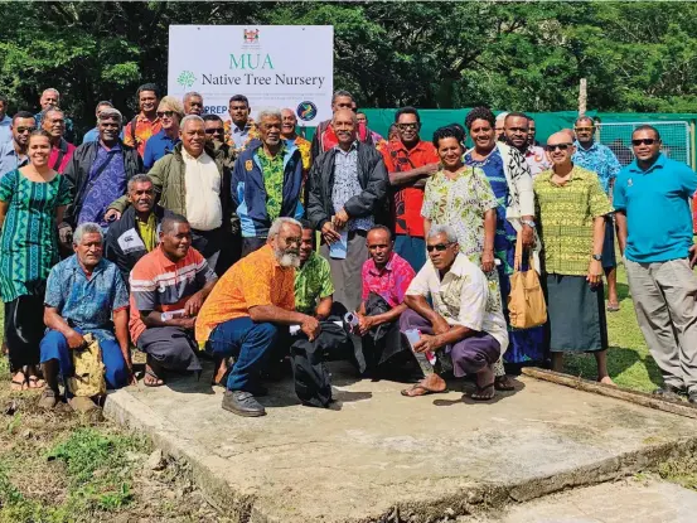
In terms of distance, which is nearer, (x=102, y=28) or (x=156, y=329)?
(x=156, y=329)

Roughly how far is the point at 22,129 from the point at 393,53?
62.8 ft

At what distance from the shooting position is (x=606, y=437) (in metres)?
4.78

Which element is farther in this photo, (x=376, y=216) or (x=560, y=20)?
(x=560, y=20)

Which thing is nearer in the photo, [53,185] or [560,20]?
[53,185]

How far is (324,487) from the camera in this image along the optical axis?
4019 millimetres

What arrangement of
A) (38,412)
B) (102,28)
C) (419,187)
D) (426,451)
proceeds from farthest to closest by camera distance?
(102,28) > (419,187) > (38,412) > (426,451)

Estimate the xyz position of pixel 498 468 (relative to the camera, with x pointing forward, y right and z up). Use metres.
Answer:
(4.30, 0.71, -0.98)

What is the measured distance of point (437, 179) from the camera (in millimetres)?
5923

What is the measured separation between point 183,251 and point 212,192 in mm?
775

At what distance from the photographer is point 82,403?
549cm

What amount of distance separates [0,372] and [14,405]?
849 mm

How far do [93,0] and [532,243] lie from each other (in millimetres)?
19925

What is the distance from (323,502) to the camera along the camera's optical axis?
3849 millimetres

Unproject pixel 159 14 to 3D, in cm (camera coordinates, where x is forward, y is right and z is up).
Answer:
(2410, -504, 658)

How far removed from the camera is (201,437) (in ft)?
15.6

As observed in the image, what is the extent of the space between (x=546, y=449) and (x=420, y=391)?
45.4 inches

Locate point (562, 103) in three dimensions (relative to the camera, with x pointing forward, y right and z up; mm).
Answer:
(24872, 5884, 4327)

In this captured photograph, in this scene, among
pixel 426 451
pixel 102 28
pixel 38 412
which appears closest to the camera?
pixel 426 451

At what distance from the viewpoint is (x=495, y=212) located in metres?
5.88

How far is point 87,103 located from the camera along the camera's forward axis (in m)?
24.2

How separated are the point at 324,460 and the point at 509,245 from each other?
2.32 m

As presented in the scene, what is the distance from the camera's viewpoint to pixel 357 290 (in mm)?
6305
